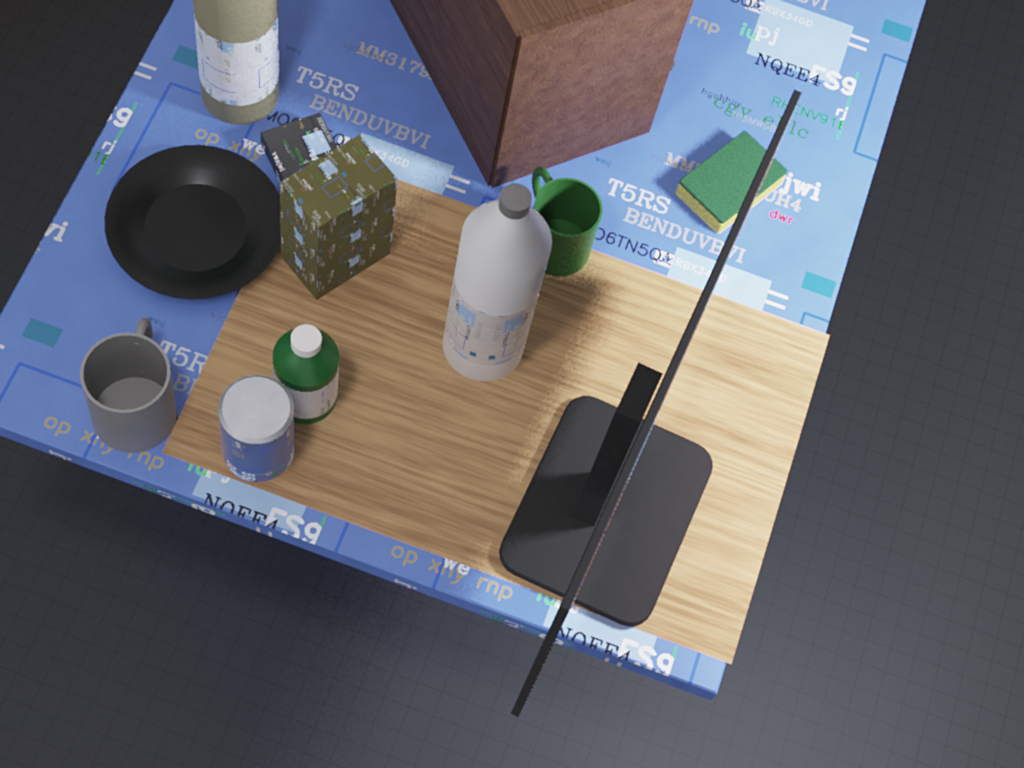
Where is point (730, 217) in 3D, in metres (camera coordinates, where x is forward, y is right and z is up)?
(1.943, 0.246, 0.188)

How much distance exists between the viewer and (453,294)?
5.729 ft

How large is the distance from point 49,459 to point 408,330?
0.92 m

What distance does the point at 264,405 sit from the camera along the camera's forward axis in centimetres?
169.4

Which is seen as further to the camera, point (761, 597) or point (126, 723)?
point (761, 597)

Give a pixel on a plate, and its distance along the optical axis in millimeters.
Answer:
[193,222], 1890 millimeters

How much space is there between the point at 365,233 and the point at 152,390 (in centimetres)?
27.7

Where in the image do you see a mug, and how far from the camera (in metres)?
[568, 217], 1.937 metres

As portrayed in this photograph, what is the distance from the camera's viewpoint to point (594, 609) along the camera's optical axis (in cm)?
175.1

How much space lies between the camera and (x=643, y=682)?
2.52 metres

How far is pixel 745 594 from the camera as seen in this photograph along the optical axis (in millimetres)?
1785

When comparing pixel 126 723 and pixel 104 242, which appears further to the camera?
pixel 126 723

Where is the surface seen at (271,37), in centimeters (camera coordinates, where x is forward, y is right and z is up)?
(184.1, -25.7, 37.0)

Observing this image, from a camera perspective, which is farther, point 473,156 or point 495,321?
point 473,156

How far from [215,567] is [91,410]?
84.4 cm

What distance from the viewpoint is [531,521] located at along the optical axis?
1782 mm

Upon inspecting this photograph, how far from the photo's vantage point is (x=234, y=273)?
186.0cm

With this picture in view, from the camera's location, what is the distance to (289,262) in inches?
73.77

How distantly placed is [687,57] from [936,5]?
1226 mm
